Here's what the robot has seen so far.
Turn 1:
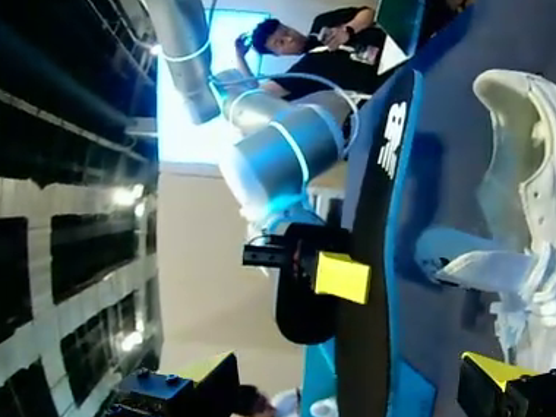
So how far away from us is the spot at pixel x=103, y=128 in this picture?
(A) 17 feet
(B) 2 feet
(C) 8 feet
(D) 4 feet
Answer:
A
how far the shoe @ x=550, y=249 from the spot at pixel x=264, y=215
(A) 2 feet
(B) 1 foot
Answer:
B
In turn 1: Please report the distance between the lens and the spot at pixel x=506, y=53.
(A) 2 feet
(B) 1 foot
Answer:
B
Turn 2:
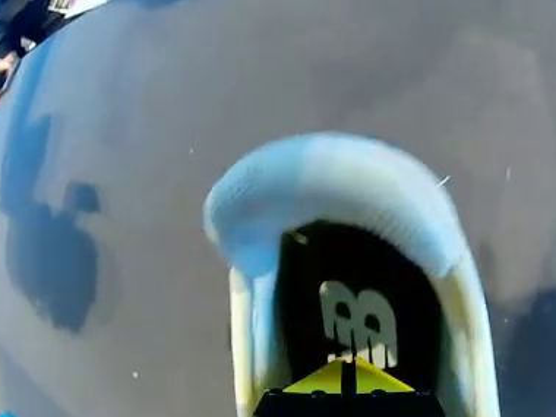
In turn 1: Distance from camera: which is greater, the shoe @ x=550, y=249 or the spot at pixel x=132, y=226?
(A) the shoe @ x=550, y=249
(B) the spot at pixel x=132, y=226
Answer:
B
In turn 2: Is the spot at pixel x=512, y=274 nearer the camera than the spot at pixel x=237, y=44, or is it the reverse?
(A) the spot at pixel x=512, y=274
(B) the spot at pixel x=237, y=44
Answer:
A
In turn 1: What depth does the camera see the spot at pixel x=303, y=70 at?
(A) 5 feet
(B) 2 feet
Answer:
A
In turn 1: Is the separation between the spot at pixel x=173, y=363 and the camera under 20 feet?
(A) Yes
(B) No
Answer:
A
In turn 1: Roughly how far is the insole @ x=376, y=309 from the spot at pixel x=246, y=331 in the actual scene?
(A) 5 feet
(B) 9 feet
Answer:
B
